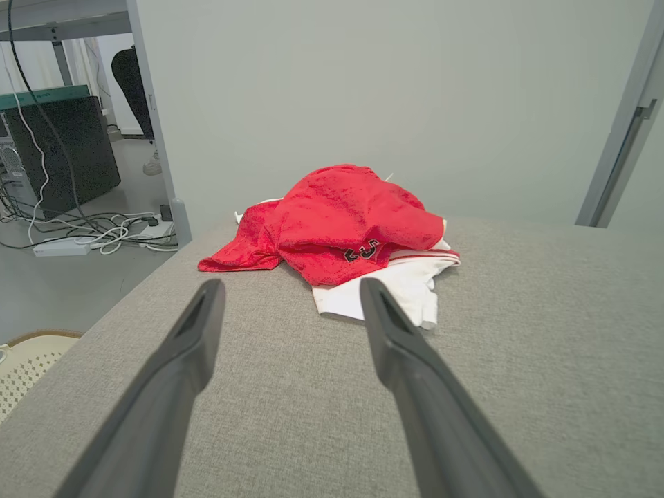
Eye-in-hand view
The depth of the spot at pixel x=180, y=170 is 0.886 meters.
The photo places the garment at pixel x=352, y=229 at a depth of 0.326 meters.
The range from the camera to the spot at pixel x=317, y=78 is 0.716 meters.
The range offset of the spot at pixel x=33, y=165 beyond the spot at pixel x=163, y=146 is 0.441 meters.
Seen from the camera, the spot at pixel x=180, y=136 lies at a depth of 0.838 meters.
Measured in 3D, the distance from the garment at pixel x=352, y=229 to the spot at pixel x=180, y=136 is 0.704 meters.
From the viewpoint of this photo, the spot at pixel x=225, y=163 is 0.849 meters away.
